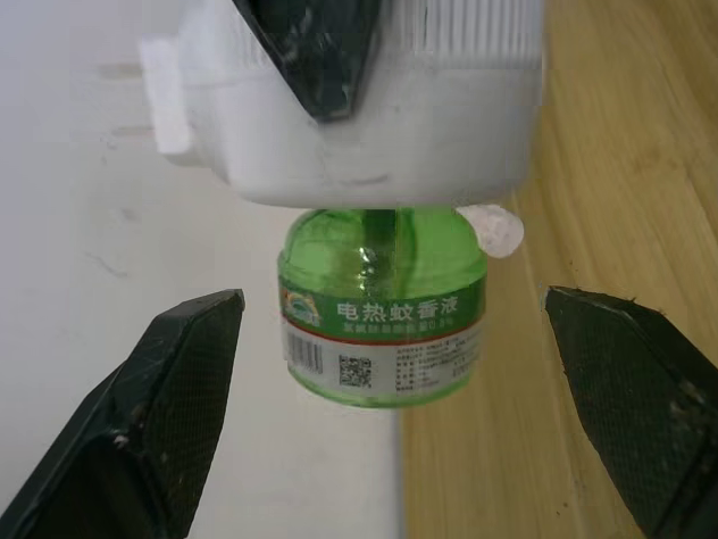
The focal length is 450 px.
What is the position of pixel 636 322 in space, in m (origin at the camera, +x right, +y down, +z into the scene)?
(0.046, 0.009, 0.073)

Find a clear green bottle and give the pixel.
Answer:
(386, 305)

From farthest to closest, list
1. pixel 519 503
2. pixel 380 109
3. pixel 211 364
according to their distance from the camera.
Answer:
1. pixel 519 503
2. pixel 211 364
3. pixel 380 109

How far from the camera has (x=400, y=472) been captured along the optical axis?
302 millimetres

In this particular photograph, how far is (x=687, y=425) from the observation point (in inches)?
2.38

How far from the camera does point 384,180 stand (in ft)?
0.212

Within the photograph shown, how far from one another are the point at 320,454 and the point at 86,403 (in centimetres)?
27.5

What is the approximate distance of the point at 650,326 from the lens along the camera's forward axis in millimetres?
73

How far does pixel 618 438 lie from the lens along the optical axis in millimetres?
76

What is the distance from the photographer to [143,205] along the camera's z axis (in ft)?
0.948

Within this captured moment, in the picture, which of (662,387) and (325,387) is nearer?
(662,387)

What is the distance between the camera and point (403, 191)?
0.214 feet

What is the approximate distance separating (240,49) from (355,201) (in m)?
0.027

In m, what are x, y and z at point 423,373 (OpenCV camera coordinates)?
(0.013, 0.022, 0.094)

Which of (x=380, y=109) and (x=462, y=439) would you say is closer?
(x=380, y=109)

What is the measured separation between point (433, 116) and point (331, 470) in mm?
300

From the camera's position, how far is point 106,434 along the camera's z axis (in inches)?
2.26
